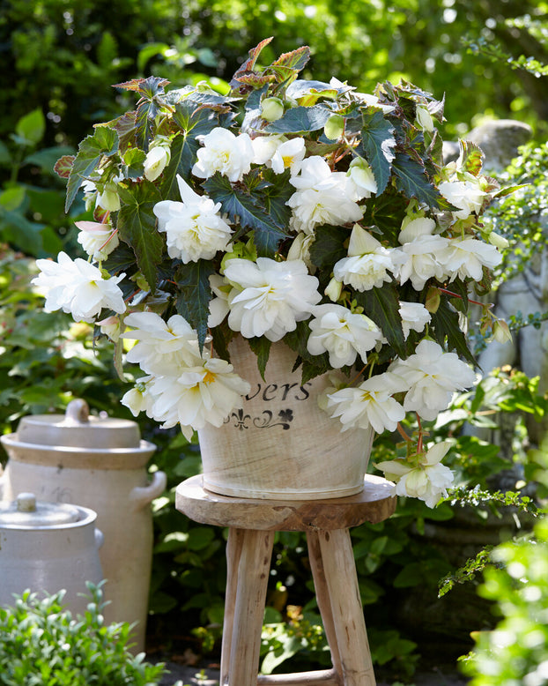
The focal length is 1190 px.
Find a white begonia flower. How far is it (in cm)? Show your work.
Position in the image: (198, 395)
Edge pixels: (151, 407), (248, 383)
Apparent span = sqrt((248 - 151)^2 + (407 - 383)^2) = 100 px
Actual span ≈ 11.9 cm
Depth = focal length * actual span / apparent span = 1190 * 11.9 / 100 = 141.6 cm
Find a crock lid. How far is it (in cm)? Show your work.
Position in the image: (78, 429)
Edge pixels: (18, 426), (140, 434)
Apparent span = sqrt((140 - 18)^2 + (434 - 426)^2) = 122 px
Actual span ≈ 22.3 cm
Depth = focal length * actual span / apparent span = 1190 * 22.3 / 122 = 217.5 cm
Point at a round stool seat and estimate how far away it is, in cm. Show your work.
Position in the image: (286, 510)
Edge pixels: (177, 508), (394, 508)
Apparent span = 394 - 177 = 217 px
Actual span ≈ 27.6 cm
Depth = focal length * actual span / apparent span = 1190 * 27.6 / 217 = 151.4 cm
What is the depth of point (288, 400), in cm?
149.2
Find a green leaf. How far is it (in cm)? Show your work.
Position in the image: (141, 227)
Edge pixels: (134, 183), (152, 290)
Apparent span = sqrt((152 - 134)^2 + (290 - 183)^2) = 109 px
Actual span ≈ 12.9 cm
Depth = focal length * actual span / apparent span = 1190 * 12.9 / 109 = 140.8 cm
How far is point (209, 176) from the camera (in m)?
1.388
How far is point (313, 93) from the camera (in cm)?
146.0
